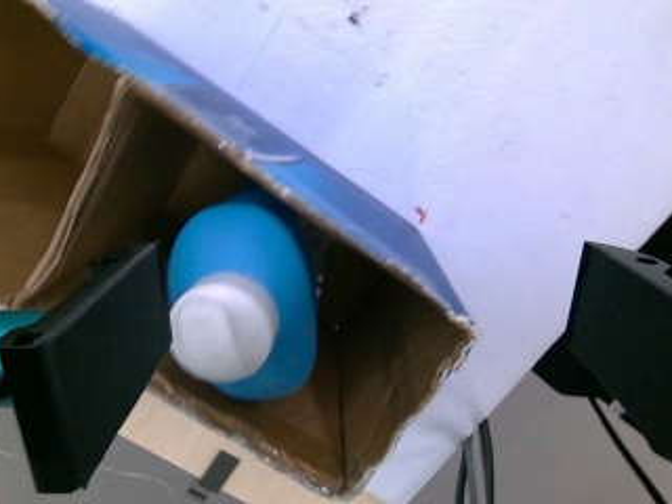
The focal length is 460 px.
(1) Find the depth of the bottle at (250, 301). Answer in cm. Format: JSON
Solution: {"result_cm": 13.3}
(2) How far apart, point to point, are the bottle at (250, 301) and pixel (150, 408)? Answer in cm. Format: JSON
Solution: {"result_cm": 30.1}
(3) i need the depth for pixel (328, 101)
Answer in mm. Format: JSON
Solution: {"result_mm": 307}
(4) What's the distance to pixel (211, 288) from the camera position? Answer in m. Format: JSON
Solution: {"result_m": 0.131}
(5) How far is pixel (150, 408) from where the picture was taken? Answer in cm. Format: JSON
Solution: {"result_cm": 37.8}
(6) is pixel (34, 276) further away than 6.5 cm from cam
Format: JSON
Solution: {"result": true}
